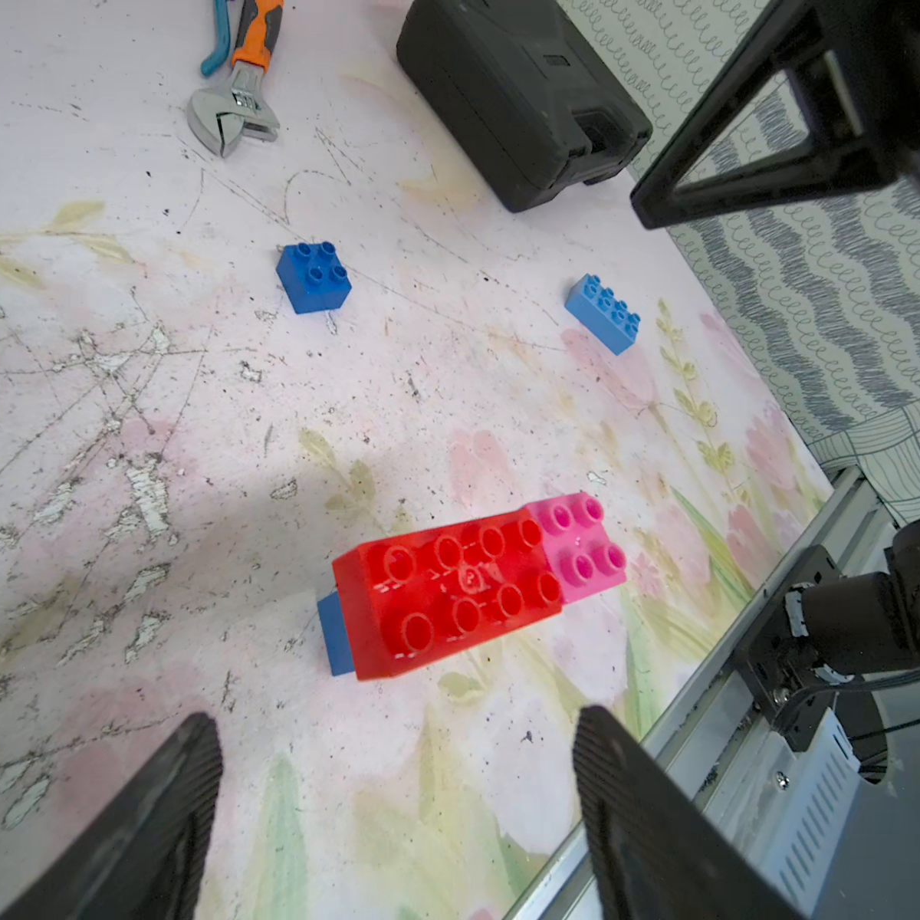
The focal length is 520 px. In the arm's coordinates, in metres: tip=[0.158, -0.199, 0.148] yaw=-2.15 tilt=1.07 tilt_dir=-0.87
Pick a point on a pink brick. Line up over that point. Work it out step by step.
Pink brick: at (585, 557)
Spot straight below the gripper: (234, 754)
Gap right in the image ≈ 0.076 m
Gap up in the image ≈ 0.050 m
Image right, in the arm's axes = (cos(yaw), sin(yaw)) = (cos(-2.15), sin(-2.15)) = (-0.547, -0.837)
Image up, in the arm's axes = (-sin(yaw), cos(yaw)) = (0.837, -0.547)
Move = gap right × image right + gap up × image up = 0.076 × (-0.547, -0.837) + 0.050 × (0.837, -0.547) = (0.000, -0.091) m
Target = tip + move = (0.158, -0.199) + (0.000, -0.091) = (0.158, -0.290) m
Length of the move = √(0.000² + (-0.091)²) = 0.091 m
Lined up before the move (within 0.02 m)? 0.091 ≥ 0.02, so no
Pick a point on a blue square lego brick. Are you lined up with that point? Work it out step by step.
Blue square lego brick: at (605, 314)
Spot straight below the gripper: (234, 754)
Gap right in the image ≈ 0.256 m
Gap up in the image ≈ 0.306 m
Image right, in the arm's axes = (cos(yaw), sin(yaw)) = (cos(-2.15), sin(-2.15)) = (-0.547, -0.837)
Image up, in the arm's axes = (-sin(yaw), cos(yaw)) = (0.837, -0.547)
Move = gap right × image right + gap up × image up = 0.256 × (-0.547, -0.837) + 0.306 × (0.837, -0.547) = (0.116, -0.382) m
Target = tip + move = (0.158, -0.199) + (0.116, -0.382) = (0.274, -0.581) m
Length of the move = √(0.116² + (-0.382)²) = 0.399 m
Lined up (within 0.02 m)? 0.399 ≥ 0.02, so no
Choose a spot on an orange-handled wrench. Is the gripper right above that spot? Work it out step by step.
Orange-handled wrench: at (257, 33)
Spot straight below the gripper: (234, 754)
Gap right in the image ≈ -0.055 m (measured parallel to the ground, though from here the point appears right of the landing spot)
Gap up in the image ≈ 0.418 m
Image right, in the arm's axes = (cos(yaw), sin(yaw)) = (cos(-2.15), sin(-2.15)) = (-0.547, -0.837)
Image up, in the arm's axes = (-sin(yaw), cos(yaw)) = (0.837, -0.547)
Move = gap right × image right + gap up × image up = -0.055 × (-0.547, -0.837) + 0.418 × (0.837, -0.547) = (0.380, -0.183) m
Target = tip + move = (0.158, -0.199) + (0.380, -0.183) = (0.538, -0.382) m
Length of the move = √(0.380² + (-0.183)²) = 0.422 m
Lined up (within 0.02 m)? 0.422 ≥ 0.02, so no
